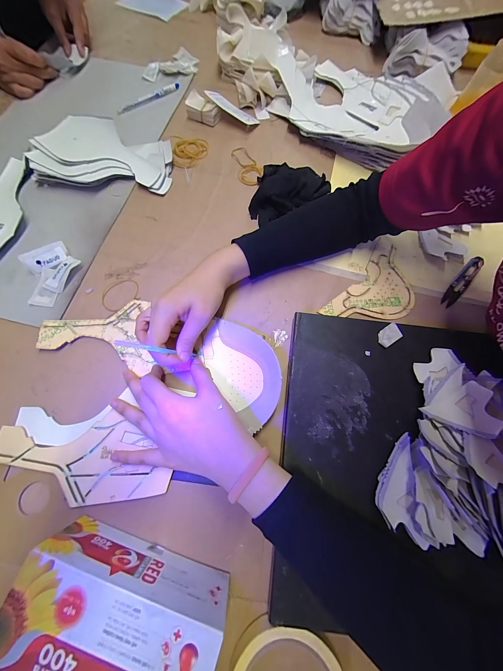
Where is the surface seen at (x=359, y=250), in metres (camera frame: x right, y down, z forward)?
(0.164, -0.129, 0.367)

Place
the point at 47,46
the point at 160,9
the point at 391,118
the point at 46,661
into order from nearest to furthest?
the point at 46,661
the point at 391,118
the point at 47,46
the point at 160,9

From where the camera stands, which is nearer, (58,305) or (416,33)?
(58,305)

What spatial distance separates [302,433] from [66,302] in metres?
0.342

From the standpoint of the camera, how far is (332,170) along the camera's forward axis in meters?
0.428

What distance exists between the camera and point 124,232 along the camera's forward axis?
36.5 cm

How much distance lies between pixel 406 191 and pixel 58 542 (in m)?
0.461

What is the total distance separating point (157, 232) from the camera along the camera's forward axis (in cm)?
36.8

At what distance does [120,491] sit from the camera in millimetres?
250

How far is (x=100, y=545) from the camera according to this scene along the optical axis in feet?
0.695

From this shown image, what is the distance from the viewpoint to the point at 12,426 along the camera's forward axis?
27.1 centimetres

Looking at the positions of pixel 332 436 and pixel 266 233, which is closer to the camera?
pixel 332 436

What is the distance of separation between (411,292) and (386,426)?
0.634 ft

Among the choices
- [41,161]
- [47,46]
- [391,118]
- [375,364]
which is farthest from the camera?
[47,46]

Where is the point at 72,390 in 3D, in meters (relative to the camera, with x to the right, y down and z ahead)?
(-0.213, 0.065, 0.288)

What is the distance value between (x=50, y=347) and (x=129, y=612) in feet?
0.897

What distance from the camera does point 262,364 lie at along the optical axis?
0.299 metres

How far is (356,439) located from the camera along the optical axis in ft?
0.850

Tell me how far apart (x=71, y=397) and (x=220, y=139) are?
0.477 meters

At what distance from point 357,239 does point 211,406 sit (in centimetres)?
29.8

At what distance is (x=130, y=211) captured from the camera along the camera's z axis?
375 millimetres

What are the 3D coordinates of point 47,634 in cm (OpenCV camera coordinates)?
(-14.2, 20.9, 16.9)

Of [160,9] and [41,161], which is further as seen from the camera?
[160,9]
